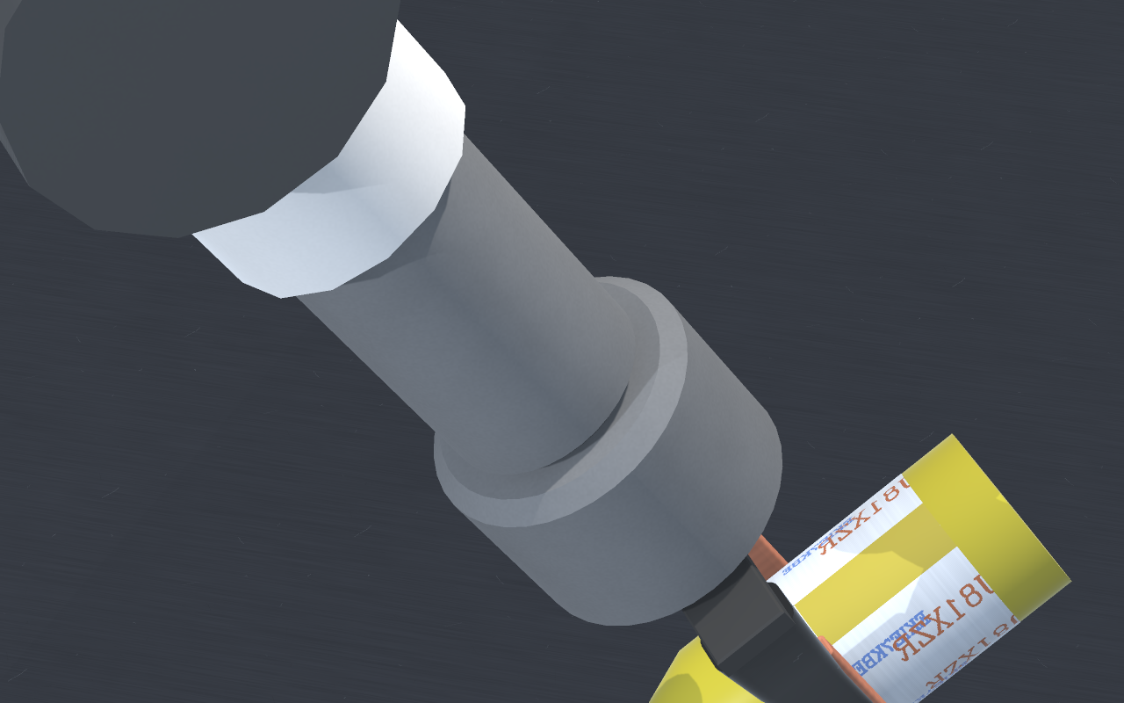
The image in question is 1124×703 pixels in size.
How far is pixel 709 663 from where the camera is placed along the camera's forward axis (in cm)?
70.5

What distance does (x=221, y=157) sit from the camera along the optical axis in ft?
1.732

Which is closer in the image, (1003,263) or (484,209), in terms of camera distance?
(484,209)

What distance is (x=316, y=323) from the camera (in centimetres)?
209.4

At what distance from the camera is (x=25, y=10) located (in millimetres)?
493

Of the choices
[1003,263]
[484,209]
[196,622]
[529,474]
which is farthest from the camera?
[1003,263]

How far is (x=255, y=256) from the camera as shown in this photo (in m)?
0.566

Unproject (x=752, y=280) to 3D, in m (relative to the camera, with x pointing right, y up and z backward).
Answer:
(0.133, 0.049, -2.128)

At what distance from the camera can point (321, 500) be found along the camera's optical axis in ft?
6.411

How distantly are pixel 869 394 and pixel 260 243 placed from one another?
1.494 meters

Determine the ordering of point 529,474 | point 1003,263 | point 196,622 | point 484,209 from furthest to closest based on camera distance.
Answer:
point 1003,263 > point 196,622 > point 529,474 > point 484,209

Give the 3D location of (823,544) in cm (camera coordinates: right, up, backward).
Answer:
(6.0, -4.5, -70.9)

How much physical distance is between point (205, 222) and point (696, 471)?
0.138m

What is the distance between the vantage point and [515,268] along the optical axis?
593 mm

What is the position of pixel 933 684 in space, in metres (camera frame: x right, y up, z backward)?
(0.085, -0.077, -0.705)

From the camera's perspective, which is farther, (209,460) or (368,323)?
(209,460)

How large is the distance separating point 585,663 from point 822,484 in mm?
221

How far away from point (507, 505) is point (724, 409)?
0.050 metres

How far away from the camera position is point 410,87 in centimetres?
56.2

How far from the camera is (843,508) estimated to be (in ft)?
6.384

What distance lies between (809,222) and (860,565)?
4.898ft

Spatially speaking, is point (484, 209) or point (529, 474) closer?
point (484, 209)

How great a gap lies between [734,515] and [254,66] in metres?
0.170
